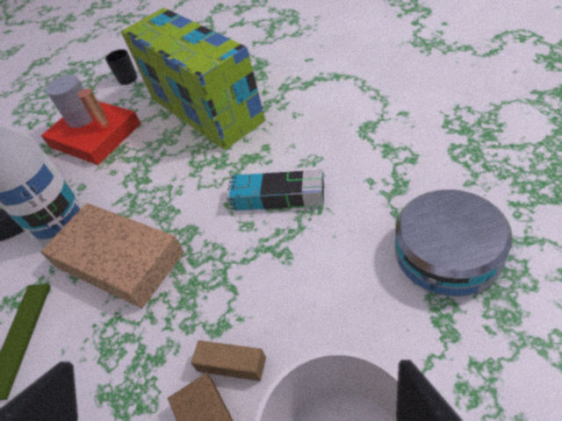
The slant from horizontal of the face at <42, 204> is 90°.
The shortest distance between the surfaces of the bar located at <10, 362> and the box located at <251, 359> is 154 mm.
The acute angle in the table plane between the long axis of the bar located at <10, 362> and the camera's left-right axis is 89°.
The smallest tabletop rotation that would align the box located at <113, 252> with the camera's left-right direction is 28°.
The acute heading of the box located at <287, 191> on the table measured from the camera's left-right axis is 5°.
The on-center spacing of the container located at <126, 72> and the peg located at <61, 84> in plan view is 104 mm.
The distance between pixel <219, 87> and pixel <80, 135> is 195 mm.
